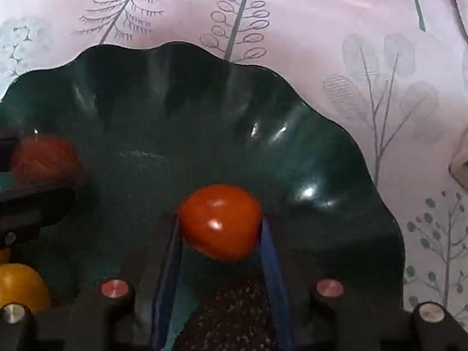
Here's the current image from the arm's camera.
the red tomato at (219, 217)_width (cm) = 2.8
lens-to-green plate distance (cm) = 16.7
depth of the small orange at (20, 286) (cm) = 10.9
the red tomato at (219, 217) depth (cm) = 10.9
